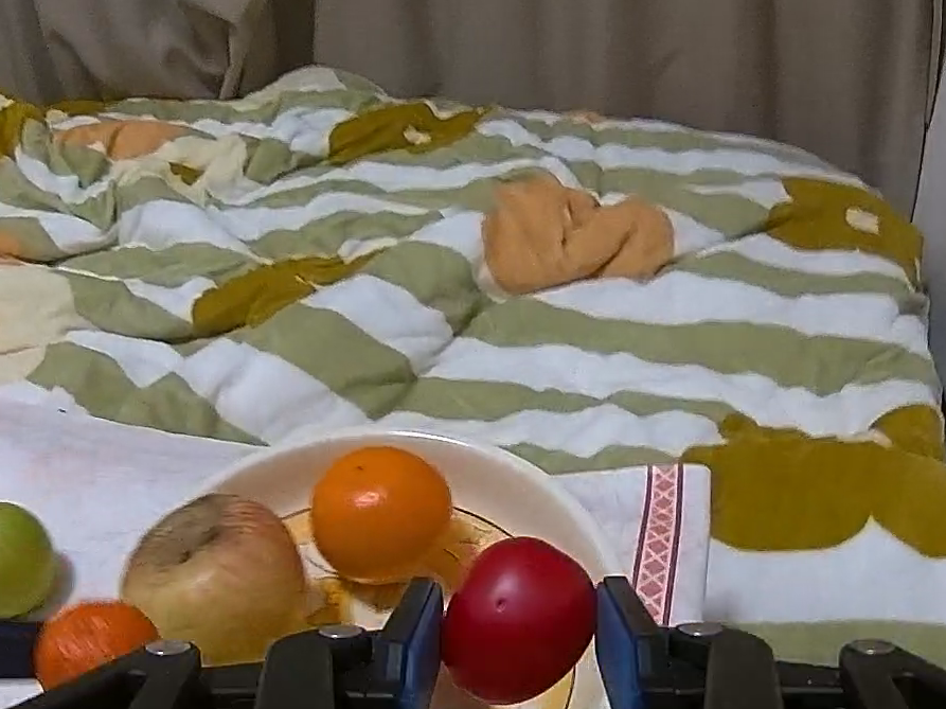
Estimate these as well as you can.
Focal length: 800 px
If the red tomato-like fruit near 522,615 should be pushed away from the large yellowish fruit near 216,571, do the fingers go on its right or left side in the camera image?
left

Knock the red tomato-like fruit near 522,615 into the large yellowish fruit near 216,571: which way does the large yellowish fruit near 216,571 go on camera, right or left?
left

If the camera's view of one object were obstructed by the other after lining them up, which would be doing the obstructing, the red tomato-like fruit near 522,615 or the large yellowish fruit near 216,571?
the red tomato-like fruit

